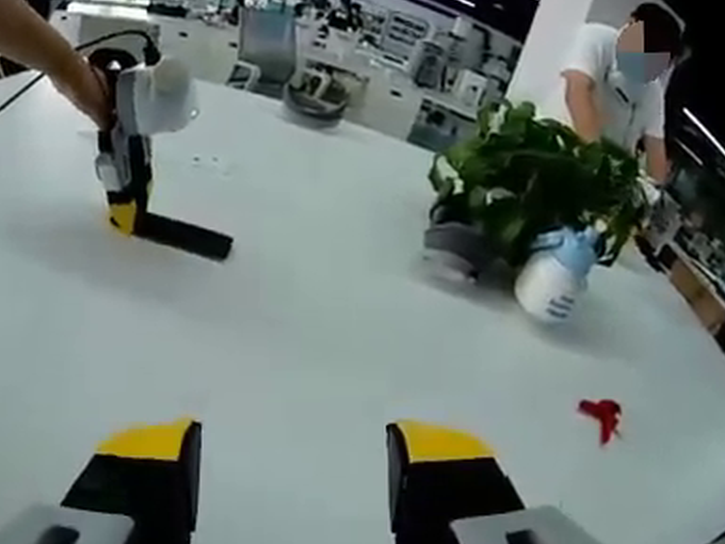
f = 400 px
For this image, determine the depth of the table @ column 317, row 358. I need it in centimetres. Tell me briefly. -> 36.9 centimeters from the camera.
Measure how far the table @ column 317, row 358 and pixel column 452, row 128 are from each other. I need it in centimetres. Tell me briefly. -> Best guess: 278.3 centimeters.
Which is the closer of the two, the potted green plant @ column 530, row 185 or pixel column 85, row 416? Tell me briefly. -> Pixel column 85, row 416 is closer to the camera.
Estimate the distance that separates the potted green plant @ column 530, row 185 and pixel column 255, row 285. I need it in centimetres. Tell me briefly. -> Roughly 40.1 centimeters.
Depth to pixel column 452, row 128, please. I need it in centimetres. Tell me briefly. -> Depth: 279.8 centimeters.
